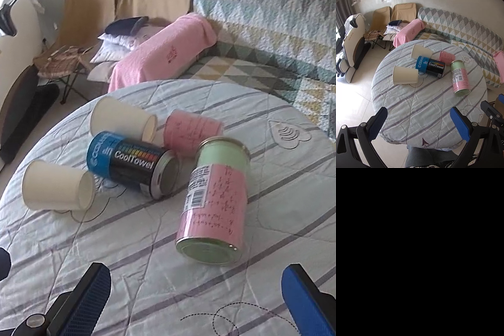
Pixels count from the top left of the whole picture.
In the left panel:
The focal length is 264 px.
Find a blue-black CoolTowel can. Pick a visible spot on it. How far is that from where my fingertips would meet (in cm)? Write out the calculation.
Where the fingertips would meet: at (196, 272), depth ≈ 12.9 cm
Blue-black CoolTowel can: at (133, 165), depth ≈ 30.3 cm
Ahead = object depth - fingertip depth = 30.3 - 12.9 = 17.4 cm
Right of the fingertips ≈ -7.3 cm
Down from the fingertips ≈ -7.7 cm
Distance = √(ahead² + right² + down²) = √(17.4² + (-7.3)² + (-7.7)²) = 20.4 cm
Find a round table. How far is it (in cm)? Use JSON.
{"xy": [200, 333], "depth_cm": 24.2}
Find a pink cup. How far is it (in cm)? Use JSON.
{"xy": [193, 133], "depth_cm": 32.7}
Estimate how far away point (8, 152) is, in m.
1.45
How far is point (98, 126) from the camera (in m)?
0.37
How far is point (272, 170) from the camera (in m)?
0.34
